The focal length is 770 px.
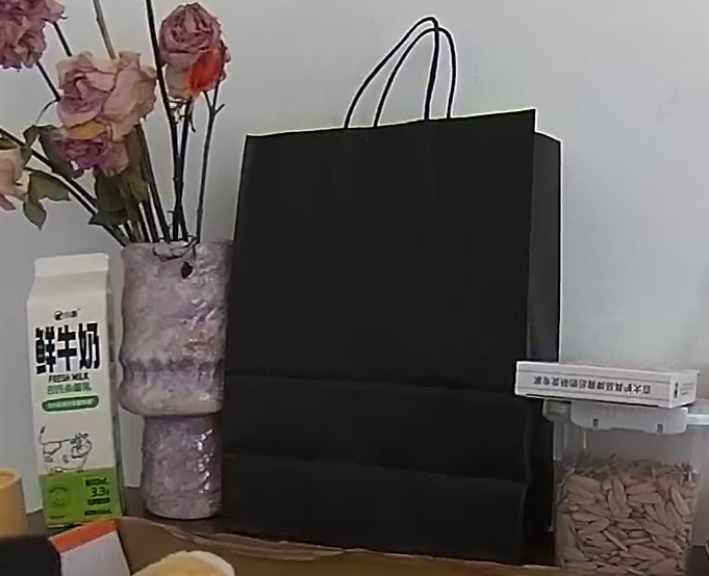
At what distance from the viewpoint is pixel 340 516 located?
0.577m

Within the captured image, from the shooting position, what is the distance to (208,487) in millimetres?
657

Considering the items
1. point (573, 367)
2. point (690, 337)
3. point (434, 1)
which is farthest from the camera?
point (434, 1)

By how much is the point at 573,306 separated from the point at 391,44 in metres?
0.296

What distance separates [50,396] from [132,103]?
251 mm

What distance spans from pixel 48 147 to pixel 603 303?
0.526 m

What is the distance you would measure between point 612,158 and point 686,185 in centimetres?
6.4

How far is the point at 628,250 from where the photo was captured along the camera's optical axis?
605 mm

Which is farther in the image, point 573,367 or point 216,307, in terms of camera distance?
point 216,307

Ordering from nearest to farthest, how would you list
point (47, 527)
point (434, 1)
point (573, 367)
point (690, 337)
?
point (573, 367), point (690, 337), point (47, 527), point (434, 1)

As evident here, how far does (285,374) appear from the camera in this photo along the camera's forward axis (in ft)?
1.998

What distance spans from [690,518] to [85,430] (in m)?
0.492

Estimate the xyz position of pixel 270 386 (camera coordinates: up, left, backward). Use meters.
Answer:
(-0.076, 0.067, -0.615)

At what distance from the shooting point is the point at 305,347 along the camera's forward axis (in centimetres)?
60.3

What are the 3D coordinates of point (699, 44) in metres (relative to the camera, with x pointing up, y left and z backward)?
(0.221, -0.271, -0.586)

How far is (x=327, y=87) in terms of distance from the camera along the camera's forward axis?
2.384ft

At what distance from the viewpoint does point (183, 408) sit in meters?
0.644

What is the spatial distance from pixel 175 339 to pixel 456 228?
9.98 inches

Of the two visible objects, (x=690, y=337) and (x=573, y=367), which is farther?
(x=690, y=337)

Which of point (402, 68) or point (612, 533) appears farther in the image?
point (402, 68)

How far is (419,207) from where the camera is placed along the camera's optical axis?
0.570m

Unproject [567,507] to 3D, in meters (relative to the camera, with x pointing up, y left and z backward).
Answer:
(-0.149, -0.145, -0.499)

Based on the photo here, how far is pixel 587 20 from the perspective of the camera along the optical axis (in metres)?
0.627
